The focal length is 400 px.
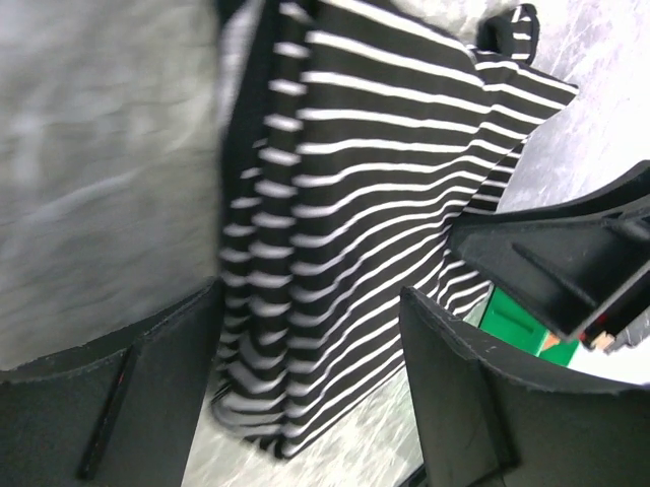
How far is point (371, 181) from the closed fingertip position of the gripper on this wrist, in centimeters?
5.0

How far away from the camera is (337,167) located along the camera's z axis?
5.33 inches

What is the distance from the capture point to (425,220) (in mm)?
205

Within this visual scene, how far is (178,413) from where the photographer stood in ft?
0.356

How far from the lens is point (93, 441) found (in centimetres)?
7.0

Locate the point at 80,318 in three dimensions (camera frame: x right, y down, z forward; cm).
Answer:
(-7.3, 2.2, 11.9)

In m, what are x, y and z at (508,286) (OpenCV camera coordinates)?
(0.101, 0.022, 0.216)

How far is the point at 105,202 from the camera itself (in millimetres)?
111

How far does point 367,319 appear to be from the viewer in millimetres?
191

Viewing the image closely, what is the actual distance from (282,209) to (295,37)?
52 mm

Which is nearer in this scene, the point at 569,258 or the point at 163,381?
the point at 163,381

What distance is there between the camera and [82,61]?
0.309ft

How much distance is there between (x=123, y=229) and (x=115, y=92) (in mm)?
39

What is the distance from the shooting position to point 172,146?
11.7cm

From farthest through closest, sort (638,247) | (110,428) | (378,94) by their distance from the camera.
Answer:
(638,247)
(378,94)
(110,428)

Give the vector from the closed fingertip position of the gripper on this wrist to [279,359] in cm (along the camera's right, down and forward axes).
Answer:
(-1.1, 2.6, 0.5)

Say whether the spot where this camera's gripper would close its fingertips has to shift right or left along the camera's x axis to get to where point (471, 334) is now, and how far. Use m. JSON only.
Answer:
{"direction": "right", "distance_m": 0.042}

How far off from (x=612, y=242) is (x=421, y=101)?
0.402 ft

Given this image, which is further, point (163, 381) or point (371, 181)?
point (371, 181)

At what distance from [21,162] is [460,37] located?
19.1cm

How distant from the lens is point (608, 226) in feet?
0.618

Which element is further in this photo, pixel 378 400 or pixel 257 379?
pixel 378 400

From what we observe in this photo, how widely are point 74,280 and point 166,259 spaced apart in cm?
2.7

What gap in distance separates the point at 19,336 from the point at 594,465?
132 millimetres

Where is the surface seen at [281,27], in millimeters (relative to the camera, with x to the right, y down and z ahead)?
(-12, -63, 113)

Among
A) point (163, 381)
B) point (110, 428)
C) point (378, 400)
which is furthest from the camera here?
point (378, 400)

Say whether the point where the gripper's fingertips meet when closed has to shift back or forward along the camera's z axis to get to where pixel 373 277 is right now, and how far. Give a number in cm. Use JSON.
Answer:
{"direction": "forward", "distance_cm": 3.6}
